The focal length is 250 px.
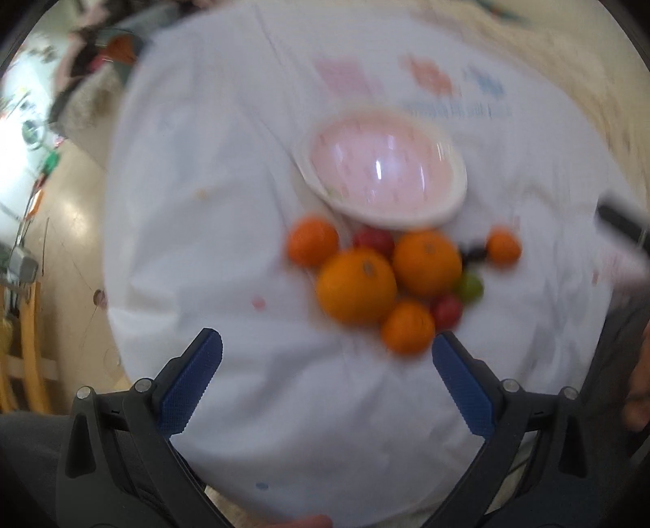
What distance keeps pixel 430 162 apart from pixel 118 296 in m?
0.403

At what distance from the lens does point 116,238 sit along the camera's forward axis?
0.220 m

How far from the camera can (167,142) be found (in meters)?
0.269

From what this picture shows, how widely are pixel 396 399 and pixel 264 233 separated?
0.186m

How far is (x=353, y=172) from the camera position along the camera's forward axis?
11.18 inches

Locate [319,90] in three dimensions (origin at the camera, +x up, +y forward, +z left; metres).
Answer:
(0.279, 0.343, 0.012)

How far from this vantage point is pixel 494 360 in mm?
181

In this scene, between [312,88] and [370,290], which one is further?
[312,88]

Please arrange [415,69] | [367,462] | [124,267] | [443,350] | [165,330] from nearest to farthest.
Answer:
[443,350], [367,462], [165,330], [124,267], [415,69]

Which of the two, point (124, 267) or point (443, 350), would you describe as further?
point (124, 267)

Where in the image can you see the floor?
(61, 228)

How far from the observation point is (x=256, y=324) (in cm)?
19.5

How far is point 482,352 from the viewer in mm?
187

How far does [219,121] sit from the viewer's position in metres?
0.287

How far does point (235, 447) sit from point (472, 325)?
23.3 cm

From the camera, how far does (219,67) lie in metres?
0.346

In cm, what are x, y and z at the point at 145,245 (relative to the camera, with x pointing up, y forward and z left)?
(1.6, 20.9, 18.7)

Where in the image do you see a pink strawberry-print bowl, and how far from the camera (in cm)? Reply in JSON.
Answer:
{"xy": [382, 171], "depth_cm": 28.8}

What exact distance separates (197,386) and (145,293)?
0.559 ft
